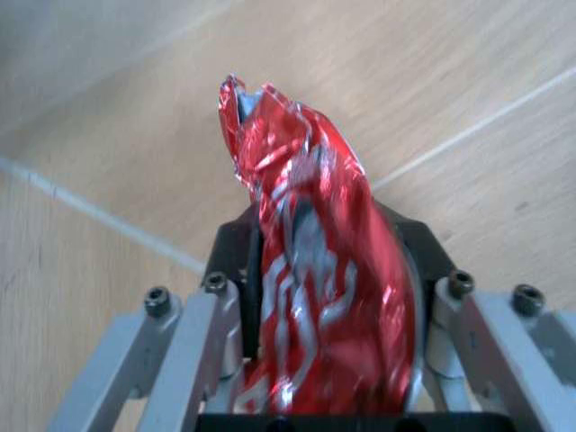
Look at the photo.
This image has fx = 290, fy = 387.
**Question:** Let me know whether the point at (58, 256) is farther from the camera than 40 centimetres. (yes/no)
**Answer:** No

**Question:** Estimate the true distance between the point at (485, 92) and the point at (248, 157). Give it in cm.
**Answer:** Approximately 12.4 centimetres

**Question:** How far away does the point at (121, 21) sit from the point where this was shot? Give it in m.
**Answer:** Approximately 0.212 metres

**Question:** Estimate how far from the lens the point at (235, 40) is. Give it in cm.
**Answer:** Approximately 18.4 centimetres

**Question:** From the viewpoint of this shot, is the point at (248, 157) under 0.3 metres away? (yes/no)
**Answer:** Yes

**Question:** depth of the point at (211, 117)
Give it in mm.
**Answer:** Approximately 174 millimetres

